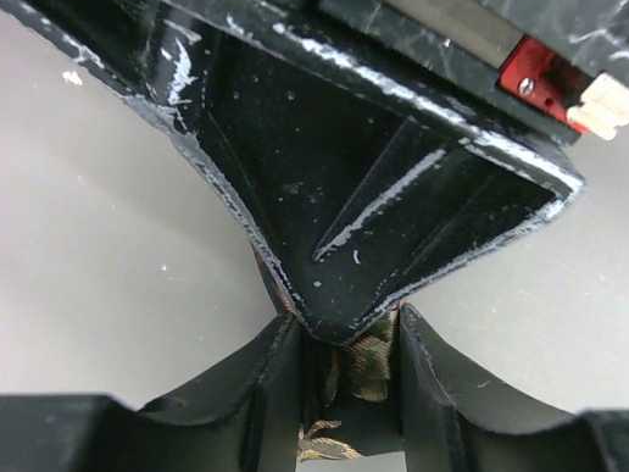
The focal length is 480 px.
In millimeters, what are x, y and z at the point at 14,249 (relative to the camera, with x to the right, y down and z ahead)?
(-101, 5, 166)

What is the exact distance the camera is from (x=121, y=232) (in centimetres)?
16.1

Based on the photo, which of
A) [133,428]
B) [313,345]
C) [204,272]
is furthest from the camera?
[204,272]

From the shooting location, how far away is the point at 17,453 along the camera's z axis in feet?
0.11

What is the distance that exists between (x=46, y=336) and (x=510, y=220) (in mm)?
154

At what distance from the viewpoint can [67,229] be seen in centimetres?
16.3

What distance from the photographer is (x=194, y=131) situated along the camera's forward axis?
0.235ft

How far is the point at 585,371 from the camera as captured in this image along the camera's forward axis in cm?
14.3

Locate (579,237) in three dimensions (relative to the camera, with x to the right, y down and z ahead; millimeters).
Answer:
(83, 0, 143)

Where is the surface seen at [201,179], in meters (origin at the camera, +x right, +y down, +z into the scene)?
(-0.036, -0.018, 0.157)

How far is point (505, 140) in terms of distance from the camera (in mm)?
67

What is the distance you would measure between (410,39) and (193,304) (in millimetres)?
119

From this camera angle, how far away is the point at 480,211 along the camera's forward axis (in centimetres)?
8.8

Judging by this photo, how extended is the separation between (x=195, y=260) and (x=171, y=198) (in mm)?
22

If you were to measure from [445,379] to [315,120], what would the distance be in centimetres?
5.2

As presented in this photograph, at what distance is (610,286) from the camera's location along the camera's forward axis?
14.2cm

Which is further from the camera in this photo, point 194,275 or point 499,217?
point 194,275

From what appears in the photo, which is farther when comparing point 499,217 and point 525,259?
point 525,259

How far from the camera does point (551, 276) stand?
5.67 inches

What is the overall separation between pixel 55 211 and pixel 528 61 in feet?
0.50

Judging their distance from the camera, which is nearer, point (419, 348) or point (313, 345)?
point (419, 348)

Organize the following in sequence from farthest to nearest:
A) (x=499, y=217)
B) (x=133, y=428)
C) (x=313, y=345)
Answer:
(x=313, y=345)
(x=499, y=217)
(x=133, y=428)

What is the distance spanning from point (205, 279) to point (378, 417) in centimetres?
7.0
